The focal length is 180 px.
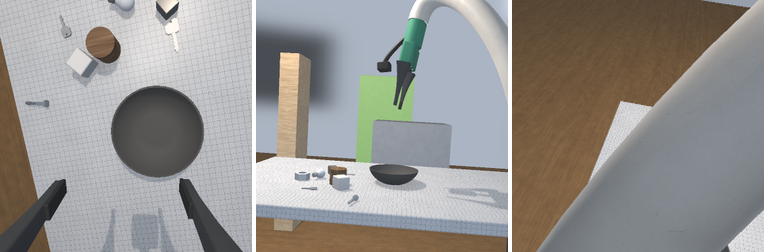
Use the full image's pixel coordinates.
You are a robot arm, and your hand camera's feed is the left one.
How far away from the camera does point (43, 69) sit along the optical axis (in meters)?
0.372

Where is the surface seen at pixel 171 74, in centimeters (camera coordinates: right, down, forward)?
(8.3, -9.2, 32.5)

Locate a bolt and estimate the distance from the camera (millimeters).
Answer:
(44, 103), 365 millimeters

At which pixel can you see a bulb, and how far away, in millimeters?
[122,1], 299 millimeters

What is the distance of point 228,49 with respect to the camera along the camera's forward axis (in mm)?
300

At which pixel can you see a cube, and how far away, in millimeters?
[81, 62], 319 millimeters

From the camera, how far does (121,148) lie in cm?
32.9

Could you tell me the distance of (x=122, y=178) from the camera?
0.369 m

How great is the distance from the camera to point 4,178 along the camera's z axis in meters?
1.304

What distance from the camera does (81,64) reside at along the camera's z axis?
0.320m

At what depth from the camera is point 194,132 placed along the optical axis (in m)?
0.306

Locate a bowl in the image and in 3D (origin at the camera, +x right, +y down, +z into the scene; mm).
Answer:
[157, 131], at (59, 11, 339)

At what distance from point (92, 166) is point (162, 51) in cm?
25.6

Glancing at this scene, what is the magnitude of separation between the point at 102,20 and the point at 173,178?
0.320 metres

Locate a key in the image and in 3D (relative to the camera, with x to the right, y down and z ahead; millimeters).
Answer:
(172, 30), at (81, -167, 312)

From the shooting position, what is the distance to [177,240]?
363 mm

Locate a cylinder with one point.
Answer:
(103, 44)

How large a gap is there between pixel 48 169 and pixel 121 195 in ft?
0.524

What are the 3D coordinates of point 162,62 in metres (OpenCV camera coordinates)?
(0.066, -0.114, 0.325)
